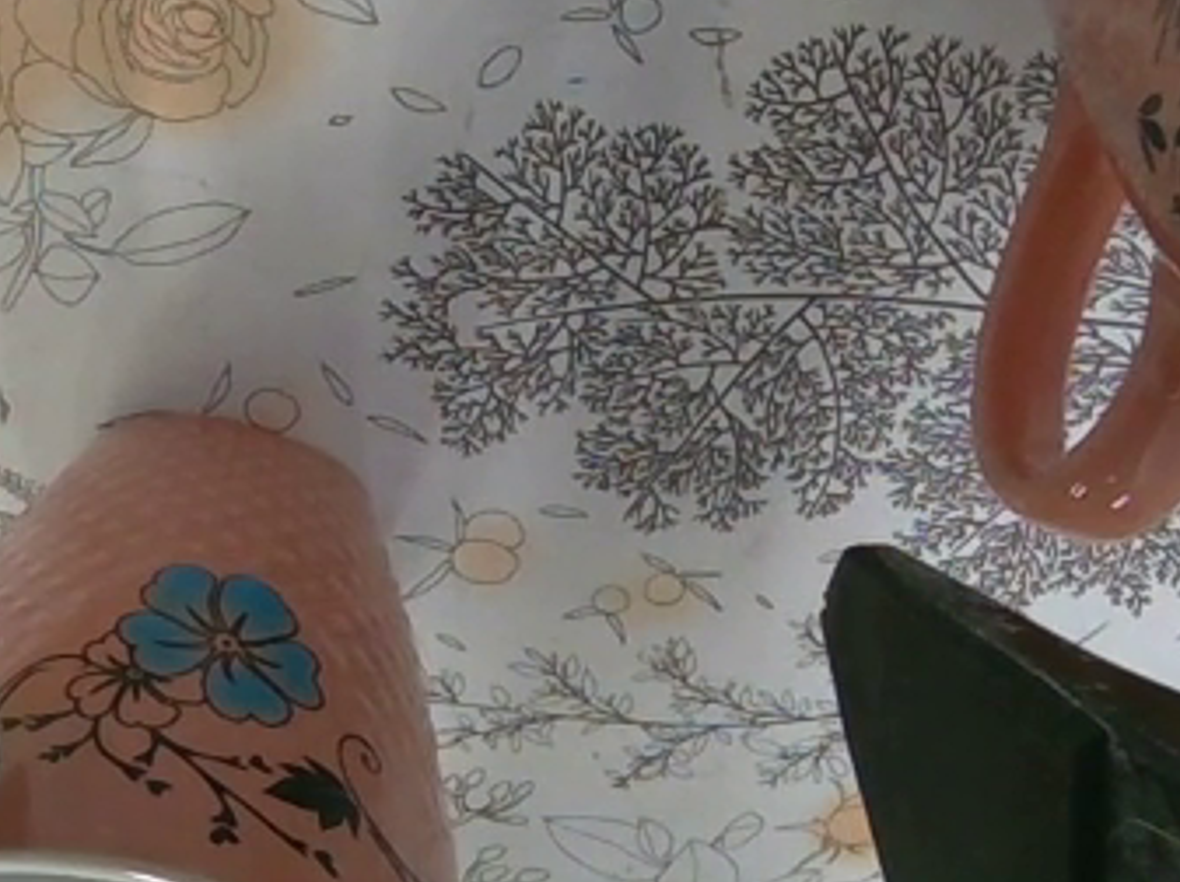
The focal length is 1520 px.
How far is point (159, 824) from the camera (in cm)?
14.6
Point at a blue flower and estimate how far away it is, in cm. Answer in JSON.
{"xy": [215, 631], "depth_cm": 17.4}
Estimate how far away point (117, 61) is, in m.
0.209
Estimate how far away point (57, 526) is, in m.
0.198
